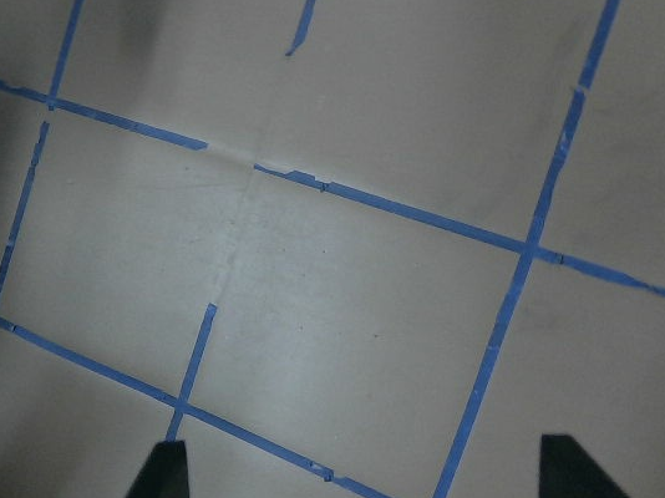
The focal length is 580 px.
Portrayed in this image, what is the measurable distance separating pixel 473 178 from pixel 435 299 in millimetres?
105

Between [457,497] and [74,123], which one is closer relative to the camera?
[457,497]

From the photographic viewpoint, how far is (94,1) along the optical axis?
0.571 metres

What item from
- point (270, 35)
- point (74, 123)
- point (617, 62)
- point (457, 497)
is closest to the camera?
point (617, 62)

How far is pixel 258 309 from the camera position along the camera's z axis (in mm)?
525

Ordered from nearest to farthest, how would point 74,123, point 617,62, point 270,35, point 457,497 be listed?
point 617,62
point 457,497
point 270,35
point 74,123

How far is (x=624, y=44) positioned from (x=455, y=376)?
29.6 cm

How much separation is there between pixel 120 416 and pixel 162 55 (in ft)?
1.162

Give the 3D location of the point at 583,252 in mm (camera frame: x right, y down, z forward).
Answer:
(197, 2, 456)

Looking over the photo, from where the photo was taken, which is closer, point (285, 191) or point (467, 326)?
point (467, 326)

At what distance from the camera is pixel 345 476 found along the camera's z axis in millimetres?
505

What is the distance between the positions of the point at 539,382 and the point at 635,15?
0.298 metres

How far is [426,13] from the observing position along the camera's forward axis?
1.598 ft

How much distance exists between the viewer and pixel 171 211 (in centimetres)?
54.8

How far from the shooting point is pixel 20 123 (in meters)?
0.593

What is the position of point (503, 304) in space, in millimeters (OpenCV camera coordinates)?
(139, 45, 471)

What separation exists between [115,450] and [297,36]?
43.2 centimetres

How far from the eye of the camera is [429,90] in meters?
0.487

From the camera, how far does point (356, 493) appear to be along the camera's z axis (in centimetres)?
50.2

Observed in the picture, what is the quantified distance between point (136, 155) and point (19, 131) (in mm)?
144

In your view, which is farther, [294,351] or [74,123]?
[74,123]

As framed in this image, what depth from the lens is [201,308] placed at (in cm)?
54.0

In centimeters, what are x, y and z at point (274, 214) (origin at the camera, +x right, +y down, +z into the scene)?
(-5.3, -3.1, 52.2)
